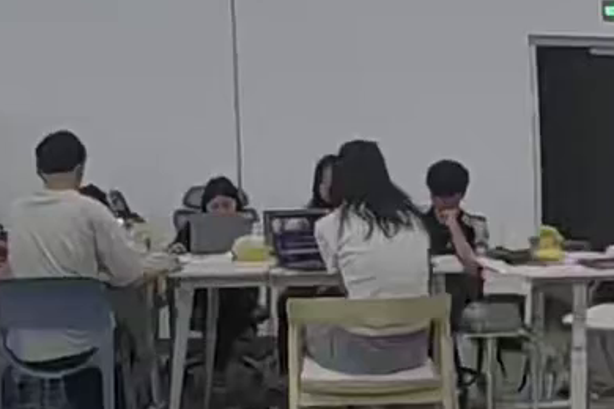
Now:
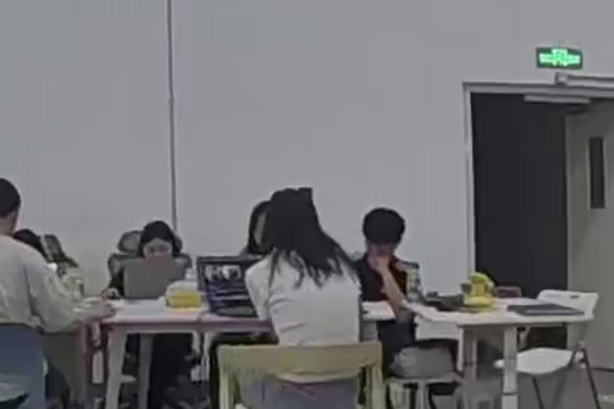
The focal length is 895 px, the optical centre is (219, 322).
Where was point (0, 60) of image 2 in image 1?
[62, 18]
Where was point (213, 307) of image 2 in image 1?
[281, 261]
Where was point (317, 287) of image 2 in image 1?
[386, 239]
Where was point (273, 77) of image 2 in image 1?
[337, 31]
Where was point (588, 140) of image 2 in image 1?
out of view
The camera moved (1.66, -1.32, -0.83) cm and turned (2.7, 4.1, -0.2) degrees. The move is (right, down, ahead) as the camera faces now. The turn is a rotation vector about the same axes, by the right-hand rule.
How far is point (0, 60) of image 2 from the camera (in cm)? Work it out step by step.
Same point in image 1: (62, 18)
Lens distortion: too large to triangulate
Depth ~ 591.8 cm
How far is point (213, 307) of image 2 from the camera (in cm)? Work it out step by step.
Same point in image 1: (281, 261)
Lens distortion: small
Corrected for the turn = (281, 261) rotated by (-2.7, -4.1, 0.2) degrees = (217, 303)
Shift in x = 217 - 213 = 4 px, too small to triangulate
Depth ~ 364.6 cm
